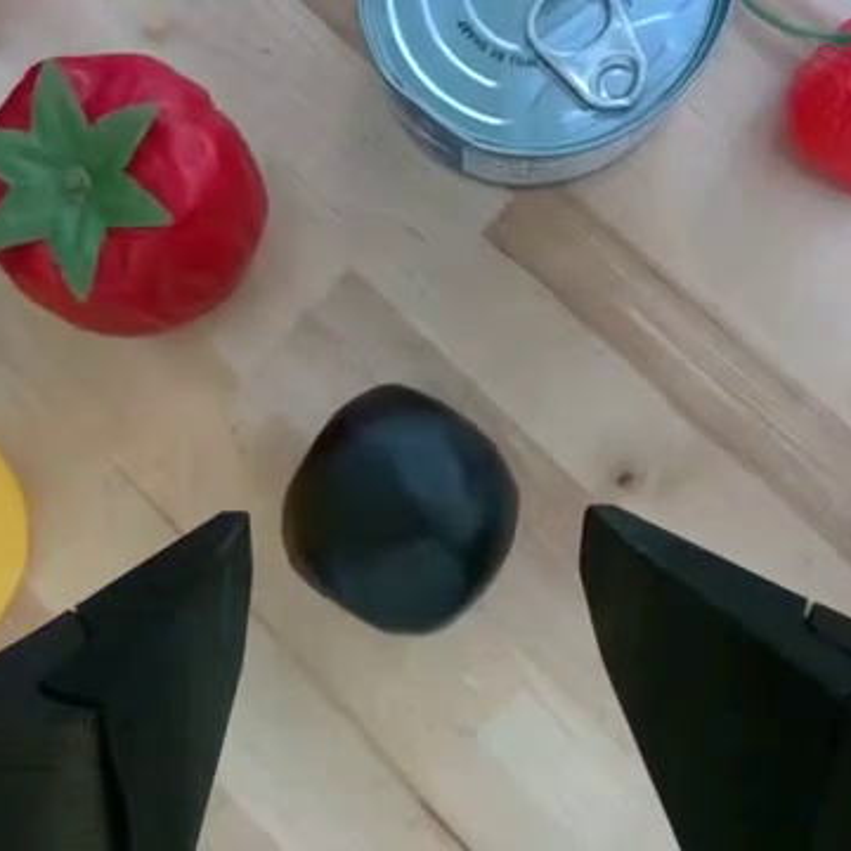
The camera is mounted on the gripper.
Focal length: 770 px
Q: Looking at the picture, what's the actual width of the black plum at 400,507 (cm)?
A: 5 centimetres.
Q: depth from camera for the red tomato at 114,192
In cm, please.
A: 16 centimetres.
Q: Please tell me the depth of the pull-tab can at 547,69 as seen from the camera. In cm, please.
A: 17 centimetres.
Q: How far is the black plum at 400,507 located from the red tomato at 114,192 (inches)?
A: 3 inches.
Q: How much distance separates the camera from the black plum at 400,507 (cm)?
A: 16 centimetres.
